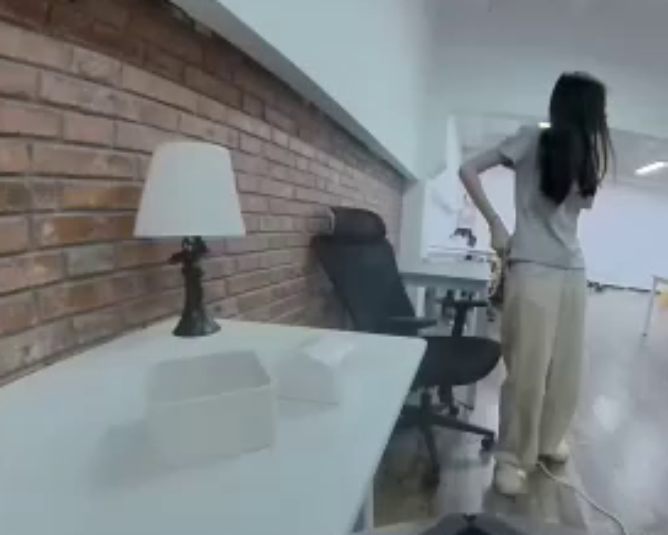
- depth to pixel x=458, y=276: 1.9 metres.
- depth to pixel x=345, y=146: 1.9 metres.
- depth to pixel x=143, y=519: 0.3 metres.
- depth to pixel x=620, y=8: 2.6 metres.
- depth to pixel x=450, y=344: 1.5 metres.
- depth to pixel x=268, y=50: 1.0 metres.
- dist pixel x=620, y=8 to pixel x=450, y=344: 3.7 metres.
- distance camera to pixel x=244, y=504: 0.3 metres.
